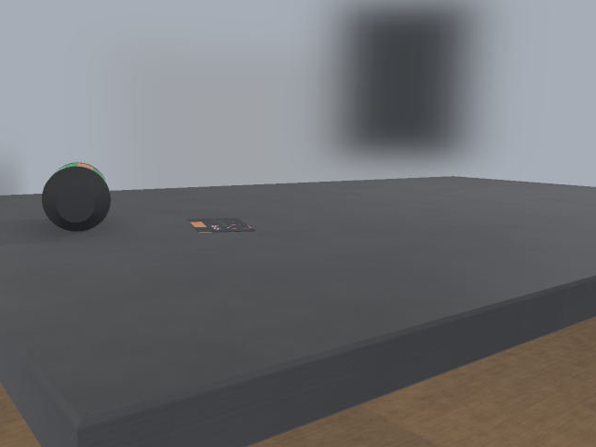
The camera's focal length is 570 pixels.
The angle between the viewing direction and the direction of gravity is 82 deg.
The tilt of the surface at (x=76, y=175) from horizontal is 32 deg.
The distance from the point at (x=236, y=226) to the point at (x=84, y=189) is 0.147 m.
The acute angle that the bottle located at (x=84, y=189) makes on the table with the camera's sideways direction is 70 deg.
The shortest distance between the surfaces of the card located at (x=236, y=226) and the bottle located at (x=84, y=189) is 0.080 m.
